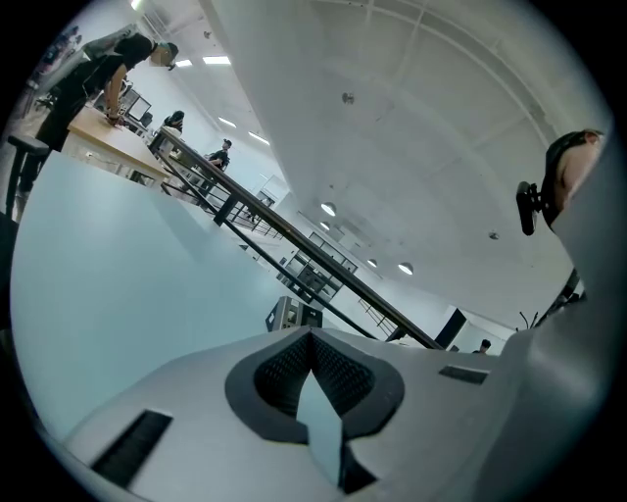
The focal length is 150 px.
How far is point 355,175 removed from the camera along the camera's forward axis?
11.823 ft

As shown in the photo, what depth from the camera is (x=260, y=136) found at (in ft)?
13.750

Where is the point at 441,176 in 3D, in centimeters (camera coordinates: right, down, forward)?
(240.0, -139.0, 207.6)

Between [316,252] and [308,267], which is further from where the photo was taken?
[308,267]

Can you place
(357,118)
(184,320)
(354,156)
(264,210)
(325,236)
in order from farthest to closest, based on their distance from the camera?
(325,236), (354,156), (357,118), (264,210), (184,320)

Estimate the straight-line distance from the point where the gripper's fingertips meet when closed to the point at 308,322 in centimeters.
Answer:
32.6

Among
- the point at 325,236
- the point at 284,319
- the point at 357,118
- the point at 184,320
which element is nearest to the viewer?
the point at 184,320

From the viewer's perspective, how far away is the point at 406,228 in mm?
3766

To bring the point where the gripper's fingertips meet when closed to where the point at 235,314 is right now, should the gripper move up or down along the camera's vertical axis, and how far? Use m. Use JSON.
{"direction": "down", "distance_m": 0.110}

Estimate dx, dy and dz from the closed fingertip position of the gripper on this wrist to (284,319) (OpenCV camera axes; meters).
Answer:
(-0.081, 0.120, 0.241)

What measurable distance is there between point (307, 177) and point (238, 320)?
4.928 m

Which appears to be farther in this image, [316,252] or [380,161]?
[380,161]

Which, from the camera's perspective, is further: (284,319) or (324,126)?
(324,126)

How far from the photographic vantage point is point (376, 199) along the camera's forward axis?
3.791 meters

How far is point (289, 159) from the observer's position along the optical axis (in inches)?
134.31

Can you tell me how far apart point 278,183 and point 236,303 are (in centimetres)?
592.9

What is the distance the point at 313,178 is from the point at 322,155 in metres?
0.981

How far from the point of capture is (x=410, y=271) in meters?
4.170

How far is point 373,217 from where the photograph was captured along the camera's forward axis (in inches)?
174.73

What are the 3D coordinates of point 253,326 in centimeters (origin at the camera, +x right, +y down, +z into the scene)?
(-15.6, 19.8, 34.3)

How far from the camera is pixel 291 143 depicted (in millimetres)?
2881

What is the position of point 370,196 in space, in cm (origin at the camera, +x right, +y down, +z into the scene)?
(161.0, -152.7, 384.6)

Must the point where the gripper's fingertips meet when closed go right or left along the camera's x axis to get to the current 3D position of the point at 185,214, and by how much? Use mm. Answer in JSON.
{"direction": "left", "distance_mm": 606}

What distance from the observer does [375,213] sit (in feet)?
13.902

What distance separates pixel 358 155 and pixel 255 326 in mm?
3827

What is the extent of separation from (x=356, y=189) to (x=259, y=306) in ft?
14.187

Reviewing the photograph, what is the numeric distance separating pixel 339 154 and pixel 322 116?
1.117m
